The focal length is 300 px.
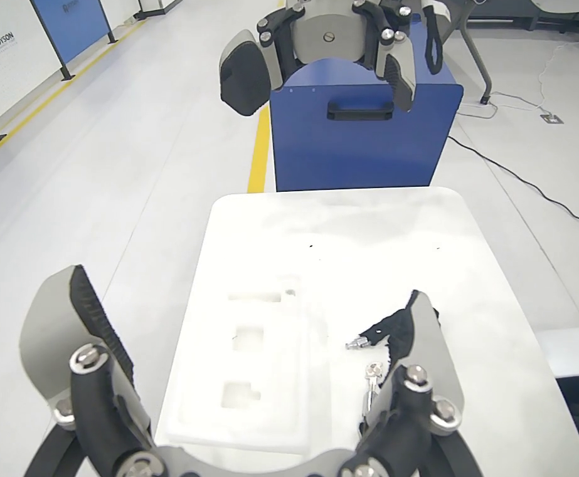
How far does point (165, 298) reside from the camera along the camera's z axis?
50.23 inches

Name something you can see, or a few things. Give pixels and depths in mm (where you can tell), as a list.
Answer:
- chain lock (391,330)
- blue cabinet (366,130): 745 mm

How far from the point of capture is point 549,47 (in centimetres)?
338.7

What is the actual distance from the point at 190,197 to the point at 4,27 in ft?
9.887

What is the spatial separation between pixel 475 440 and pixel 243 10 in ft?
19.689

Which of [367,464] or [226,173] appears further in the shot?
[226,173]

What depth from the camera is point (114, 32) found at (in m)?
4.993

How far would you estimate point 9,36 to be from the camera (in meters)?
2.737

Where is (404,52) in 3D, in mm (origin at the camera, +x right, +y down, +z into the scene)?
(79, -128, 227)

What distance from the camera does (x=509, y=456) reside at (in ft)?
1.222

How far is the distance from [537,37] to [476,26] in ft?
2.196

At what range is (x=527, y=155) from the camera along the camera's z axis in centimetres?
196.7

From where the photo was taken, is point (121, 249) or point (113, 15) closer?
point (121, 249)

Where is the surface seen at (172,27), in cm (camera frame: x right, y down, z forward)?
(-179.0, -323.5, 469.8)

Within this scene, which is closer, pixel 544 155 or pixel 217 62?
pixel 544 155

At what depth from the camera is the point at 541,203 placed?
1.656 meters

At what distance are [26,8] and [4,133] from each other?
1.441 meters

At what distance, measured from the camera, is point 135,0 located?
17.014ft
